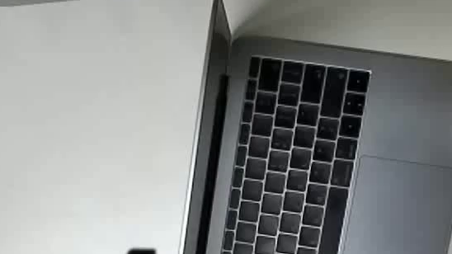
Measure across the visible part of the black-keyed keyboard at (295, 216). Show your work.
True span ≈ 10.2 cm
Opposite edges: (229, 206), (343, 224)
Span in pixels = sqrt((343 - 229)^2 + (224 - 206)^2) = 115 px
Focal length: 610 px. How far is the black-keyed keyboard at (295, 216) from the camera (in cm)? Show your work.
Distance from the camera = focal length * true span / span in pixels = 610 * 10.2 / 115 = 54.1 cm
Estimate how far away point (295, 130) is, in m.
0.524
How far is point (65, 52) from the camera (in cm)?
53.1
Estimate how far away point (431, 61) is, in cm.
50.7
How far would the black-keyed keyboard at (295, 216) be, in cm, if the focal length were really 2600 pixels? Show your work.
Distance from the camera = focal length * true span / span in pixels = 2600 * 10.2 / 115 = 230.6 cm
